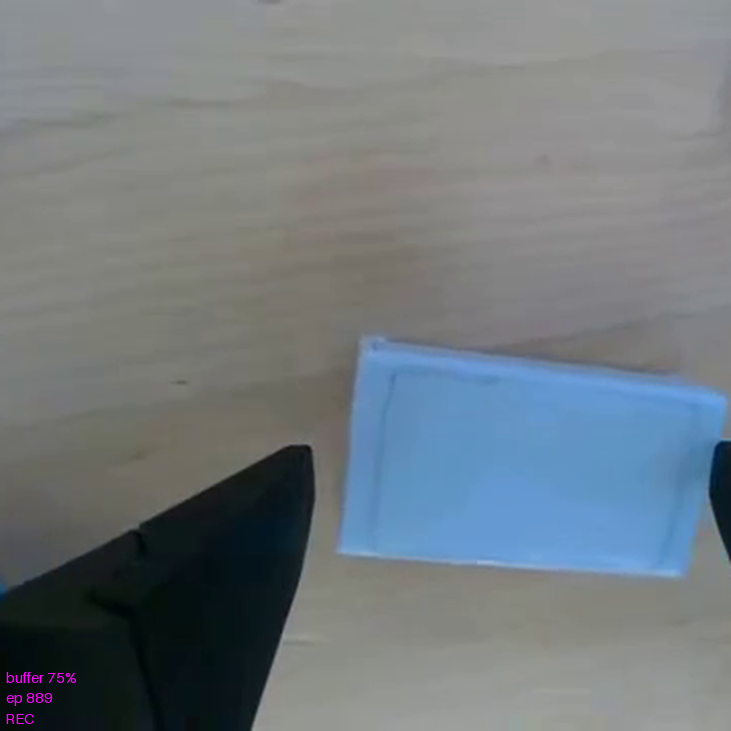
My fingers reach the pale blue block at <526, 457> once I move 1 mm to the right, 4 mm up and 2 mm back.
